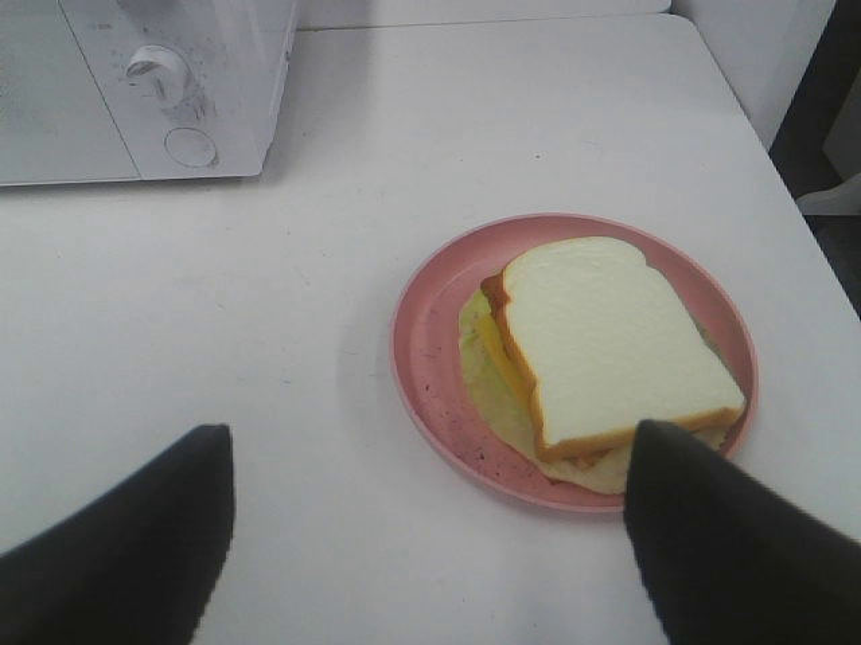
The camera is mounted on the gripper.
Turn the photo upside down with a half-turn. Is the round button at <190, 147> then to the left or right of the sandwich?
right

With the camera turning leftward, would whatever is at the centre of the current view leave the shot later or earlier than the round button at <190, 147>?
earlier

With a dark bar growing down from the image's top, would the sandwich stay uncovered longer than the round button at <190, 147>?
yes

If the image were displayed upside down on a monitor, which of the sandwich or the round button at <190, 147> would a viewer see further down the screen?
the round button

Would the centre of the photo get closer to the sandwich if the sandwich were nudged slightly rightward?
no

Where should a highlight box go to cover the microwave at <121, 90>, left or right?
left

